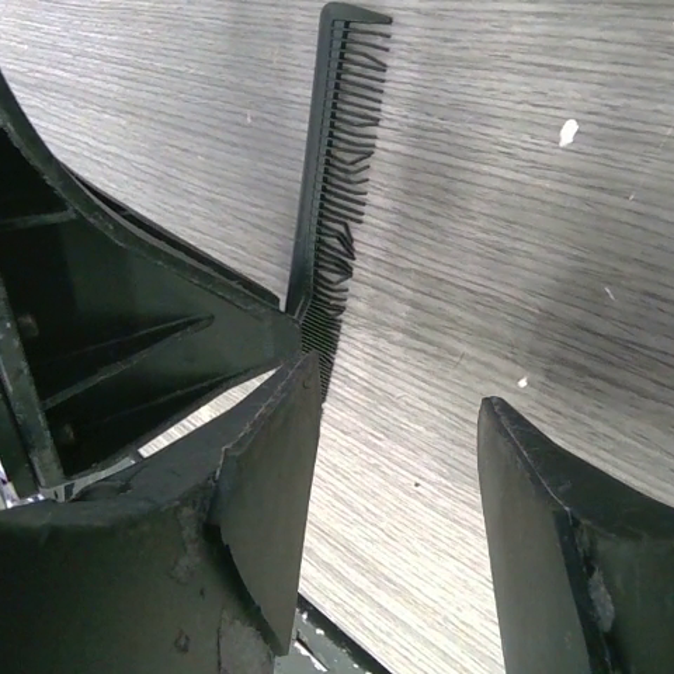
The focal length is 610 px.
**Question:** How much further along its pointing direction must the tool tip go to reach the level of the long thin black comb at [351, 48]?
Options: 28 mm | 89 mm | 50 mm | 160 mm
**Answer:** 89 mm

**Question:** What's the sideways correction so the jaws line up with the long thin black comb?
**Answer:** left 11 mm

